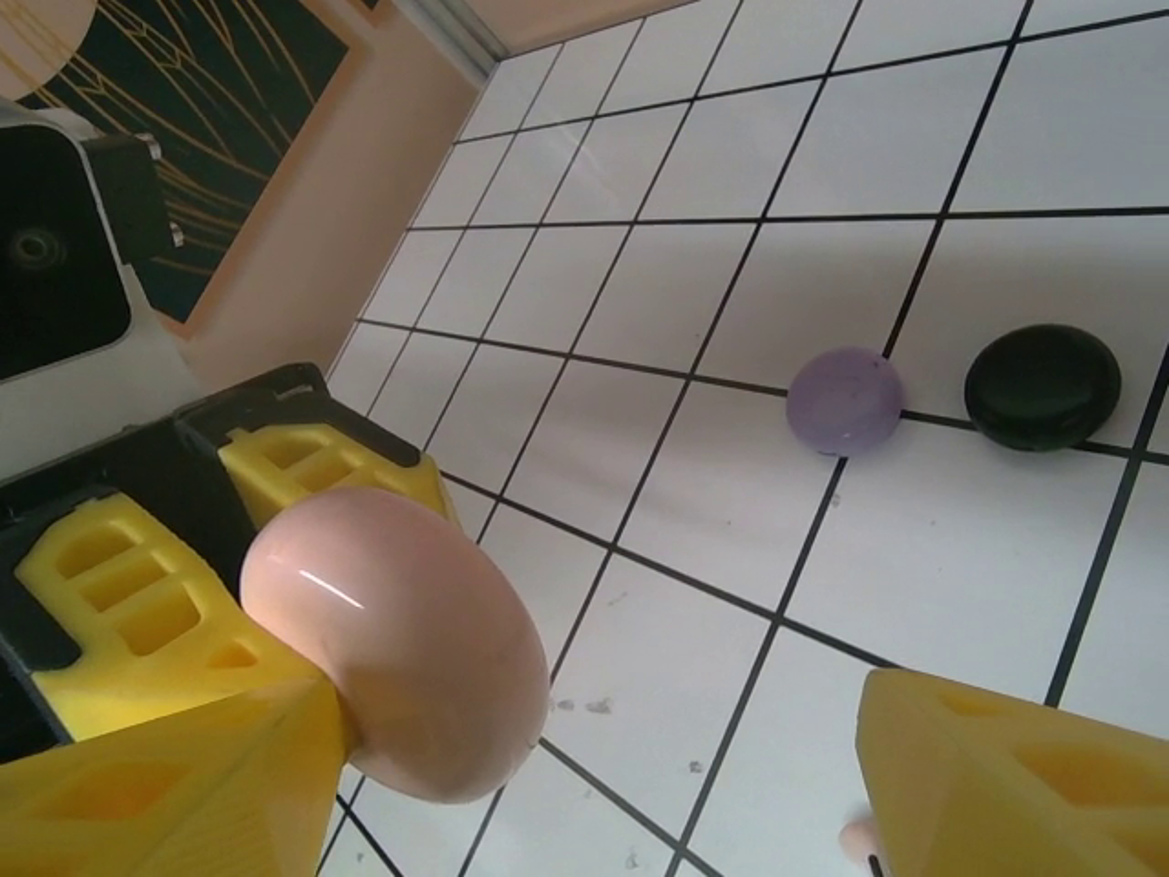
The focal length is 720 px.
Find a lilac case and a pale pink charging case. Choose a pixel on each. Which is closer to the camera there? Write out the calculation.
Lilac case: at (846, 401), depth ≈ 30.3 cm
Pale pink charging case: at (393, 640), depth ≈ 8.5 cm
Depths: 8.5 < 30.3
Closer to the camera: pale pink charging case
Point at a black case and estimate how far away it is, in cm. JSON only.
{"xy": [1042, 386], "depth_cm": 25.6}
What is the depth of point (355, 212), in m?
0.72
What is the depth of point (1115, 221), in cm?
28.2
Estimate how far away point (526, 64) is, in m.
0.68
